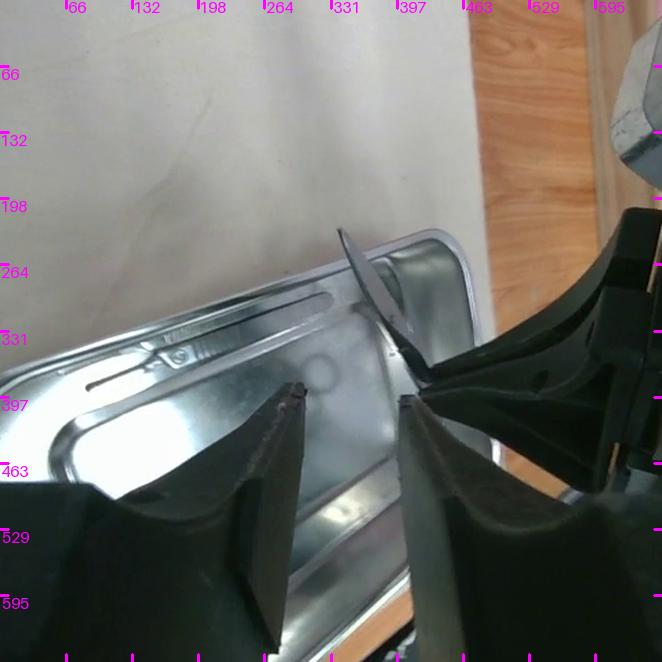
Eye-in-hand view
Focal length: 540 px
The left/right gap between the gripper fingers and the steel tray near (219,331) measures 5.9 cm to the left.
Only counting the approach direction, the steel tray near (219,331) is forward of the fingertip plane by 7.0 cm.
